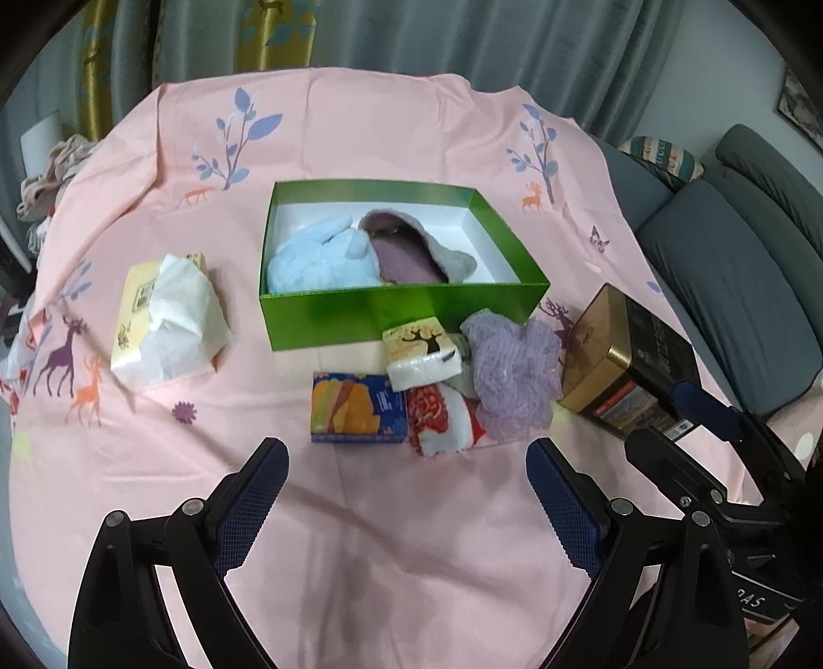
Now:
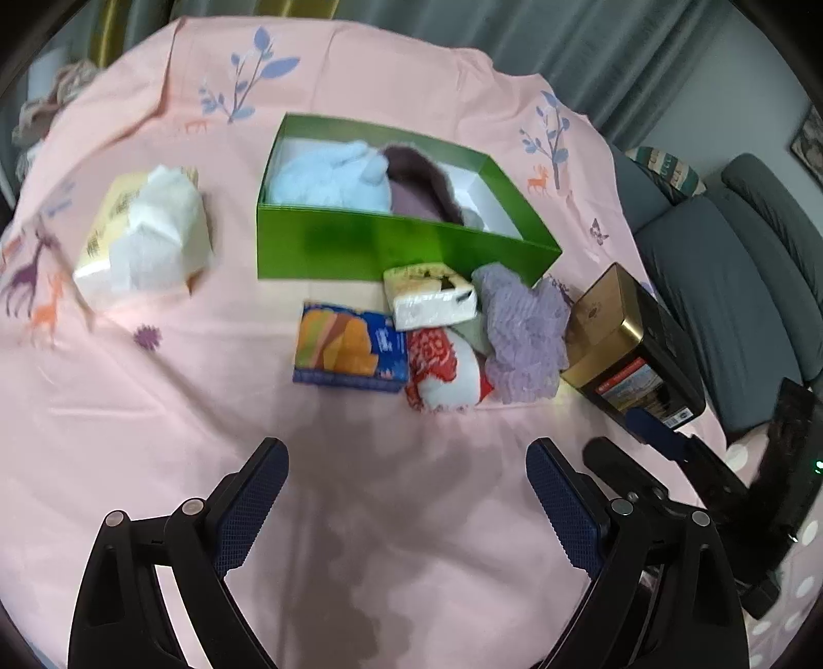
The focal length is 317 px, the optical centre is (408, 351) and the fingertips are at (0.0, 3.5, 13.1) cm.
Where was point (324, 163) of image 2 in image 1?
[313, 242]
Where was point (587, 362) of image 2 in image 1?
[583, 388]
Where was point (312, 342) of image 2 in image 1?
[323, 410]
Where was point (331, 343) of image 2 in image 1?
[338, 409]
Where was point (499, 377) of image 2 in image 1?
[488, 422]
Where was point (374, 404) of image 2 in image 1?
[382, 453]
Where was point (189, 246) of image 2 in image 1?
[207, 333]
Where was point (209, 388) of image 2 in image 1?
[242, 452]
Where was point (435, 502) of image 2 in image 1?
[440, 532]
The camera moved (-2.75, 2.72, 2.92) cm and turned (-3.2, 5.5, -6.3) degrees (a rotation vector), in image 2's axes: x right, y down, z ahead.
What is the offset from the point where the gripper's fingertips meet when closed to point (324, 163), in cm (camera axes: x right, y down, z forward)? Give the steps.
Match in image 1: (313, 242)
Lens distortion: too large to triangulate
Depth by eye ≈ 19.8 cm
Right of the camera ≈ -6.2 cm
Down from the camera ≈ -13.8 cm
From the fingertips = (right, down, depth) − fingertips = (-6.2, -13.8, 19.8) − (0.0, 3.5, 13.1) = (-6.2, -17.3, 6.7) cm
Between the fingers? no
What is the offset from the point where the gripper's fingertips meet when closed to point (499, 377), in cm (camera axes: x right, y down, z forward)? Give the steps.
Match in image 1: (488, 422)
Lens distortion: small
With the camera's turn undone = (488, 422) rotated by (3.2, -5.5, 6.3) degrees = (449, 409)
Parallax in x = 449 − 499 = -50 px
Pixels from centre = 449 − 408 = 41 px
Depth = (focal length × move right − pixels from centre × move ahead) / parallax = (317 × (-2.75) − 41 × 2.92) / (-50) = (-871.75 − 119.72) / (-50) = -991.47 / (-50) = 19.8 cm
Right of the camera = (x − centre x) × depth / focal length = (499 − 408) × 19.8 / 317 = 5.7 cm
Down from the camera = (y − centre y) × depth / focal length = (377 − 351) × 19.8 / 317 = 1.6 cm
From the fingertips = (right, down, depth) − fingertips = (5.7, 1.6, 19.8) − (0.0, 3.5, 13.1) = (5.7, -1.9, 6.7) cm
Between the fingers? no
